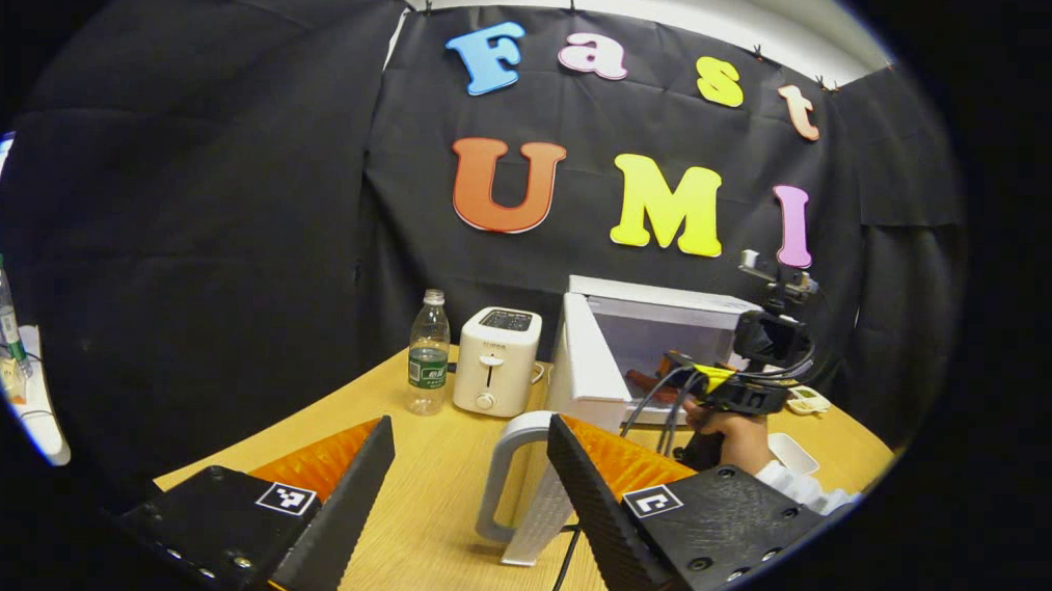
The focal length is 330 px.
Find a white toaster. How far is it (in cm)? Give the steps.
Location: (502, 330)
Opposite edges: (459, 354), (532, 367)
Apparent size = √((532 - 459)² + (367 - 354)²) = 74 px
Physical size ≈ 11.0 cm
Depth = focal length · physical size / apparent size = 330 · 11.0 / 74 = 49.1 cm
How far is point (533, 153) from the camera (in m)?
0.83
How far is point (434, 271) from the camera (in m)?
0.86
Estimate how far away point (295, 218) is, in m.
0.67
